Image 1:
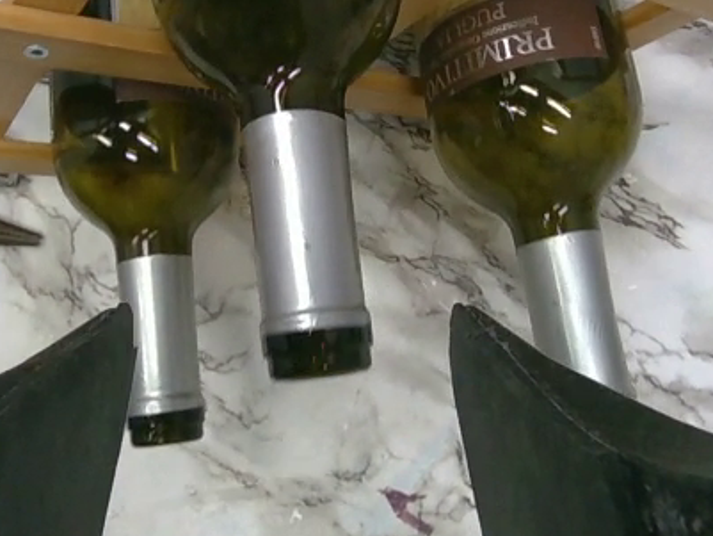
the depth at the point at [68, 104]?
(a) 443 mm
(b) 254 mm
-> b
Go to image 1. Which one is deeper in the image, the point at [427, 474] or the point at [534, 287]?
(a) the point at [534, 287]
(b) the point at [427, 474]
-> b
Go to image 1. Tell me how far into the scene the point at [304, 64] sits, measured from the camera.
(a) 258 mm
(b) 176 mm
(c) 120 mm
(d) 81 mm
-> b
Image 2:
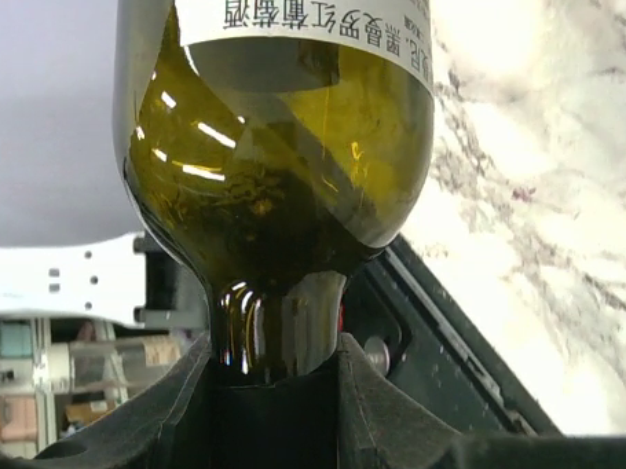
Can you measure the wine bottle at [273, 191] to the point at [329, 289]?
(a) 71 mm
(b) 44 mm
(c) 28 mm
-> c
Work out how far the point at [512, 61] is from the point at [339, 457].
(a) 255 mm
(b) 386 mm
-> a
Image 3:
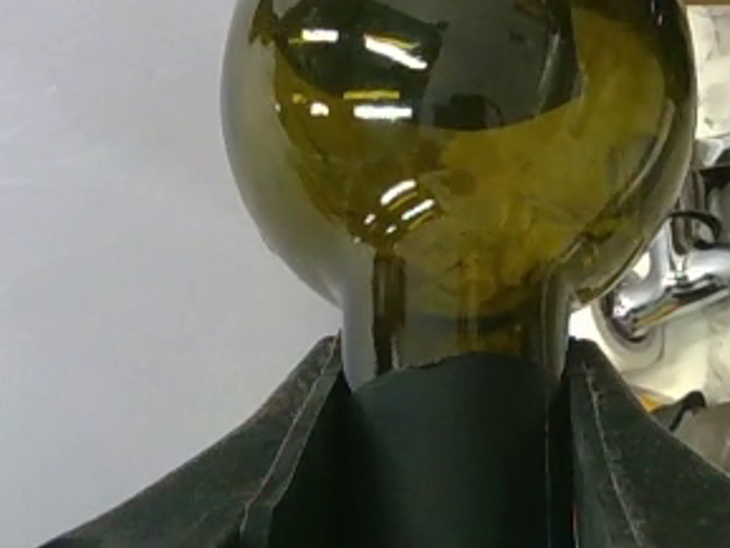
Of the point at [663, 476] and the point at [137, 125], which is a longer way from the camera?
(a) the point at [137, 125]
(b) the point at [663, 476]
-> a
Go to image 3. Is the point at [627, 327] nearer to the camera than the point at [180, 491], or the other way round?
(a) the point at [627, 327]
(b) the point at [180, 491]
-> b
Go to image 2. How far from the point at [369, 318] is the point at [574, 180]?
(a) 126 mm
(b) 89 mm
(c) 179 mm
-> c
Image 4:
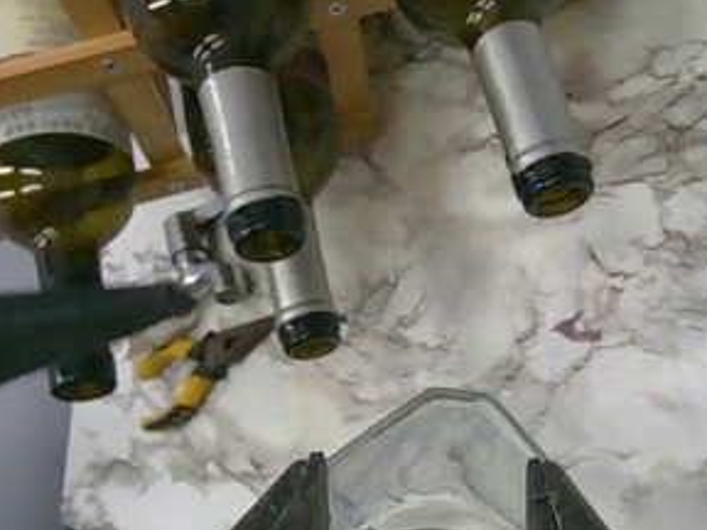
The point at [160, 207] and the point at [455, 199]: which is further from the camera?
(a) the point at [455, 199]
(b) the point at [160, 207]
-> b
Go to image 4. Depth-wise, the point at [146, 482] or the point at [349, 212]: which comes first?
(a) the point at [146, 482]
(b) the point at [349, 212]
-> b
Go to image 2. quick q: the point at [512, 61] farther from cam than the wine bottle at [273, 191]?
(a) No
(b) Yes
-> b
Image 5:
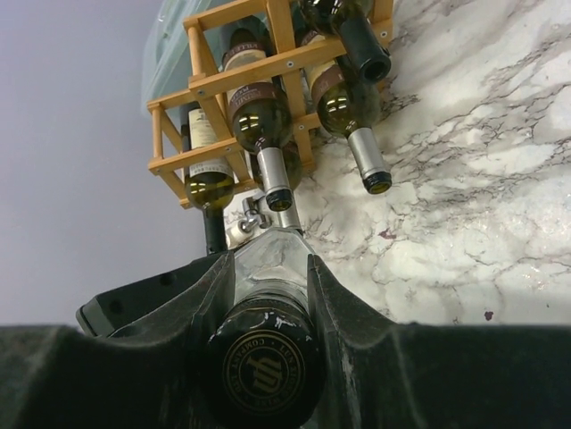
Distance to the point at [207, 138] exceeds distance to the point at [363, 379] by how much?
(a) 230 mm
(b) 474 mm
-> b
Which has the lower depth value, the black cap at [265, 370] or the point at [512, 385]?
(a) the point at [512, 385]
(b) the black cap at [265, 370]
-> a
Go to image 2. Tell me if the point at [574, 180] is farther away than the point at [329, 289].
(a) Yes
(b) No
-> a
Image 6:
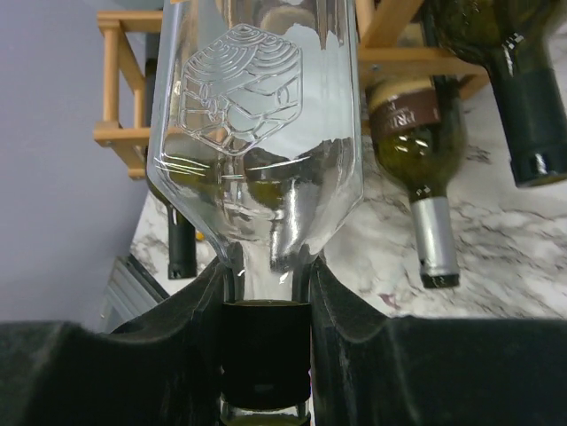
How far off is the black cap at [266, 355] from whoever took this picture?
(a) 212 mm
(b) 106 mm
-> b
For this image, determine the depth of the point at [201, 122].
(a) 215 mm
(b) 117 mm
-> b
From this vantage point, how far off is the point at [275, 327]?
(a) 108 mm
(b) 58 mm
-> a
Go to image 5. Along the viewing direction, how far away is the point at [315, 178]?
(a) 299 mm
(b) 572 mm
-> b
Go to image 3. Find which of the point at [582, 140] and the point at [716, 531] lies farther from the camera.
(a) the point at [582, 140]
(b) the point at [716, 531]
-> a
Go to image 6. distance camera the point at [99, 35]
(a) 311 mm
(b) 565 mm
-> b
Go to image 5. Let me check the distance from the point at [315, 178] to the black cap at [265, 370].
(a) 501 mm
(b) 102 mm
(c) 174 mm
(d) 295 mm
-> a
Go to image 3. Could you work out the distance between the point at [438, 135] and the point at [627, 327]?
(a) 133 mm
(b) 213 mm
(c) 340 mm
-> b
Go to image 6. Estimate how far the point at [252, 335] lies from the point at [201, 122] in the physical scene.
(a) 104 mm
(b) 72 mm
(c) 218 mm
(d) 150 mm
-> b
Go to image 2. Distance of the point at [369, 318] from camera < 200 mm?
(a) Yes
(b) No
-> b
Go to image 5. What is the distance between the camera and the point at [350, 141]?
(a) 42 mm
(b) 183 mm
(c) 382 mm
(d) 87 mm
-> c
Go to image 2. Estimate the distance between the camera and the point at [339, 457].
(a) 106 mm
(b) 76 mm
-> a
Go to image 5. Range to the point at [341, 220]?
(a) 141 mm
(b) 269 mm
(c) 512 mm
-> c
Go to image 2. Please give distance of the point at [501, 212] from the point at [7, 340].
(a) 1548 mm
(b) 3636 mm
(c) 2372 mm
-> c
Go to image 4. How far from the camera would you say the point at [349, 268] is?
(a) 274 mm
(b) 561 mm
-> b
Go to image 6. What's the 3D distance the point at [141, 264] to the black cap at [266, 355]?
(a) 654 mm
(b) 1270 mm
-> a
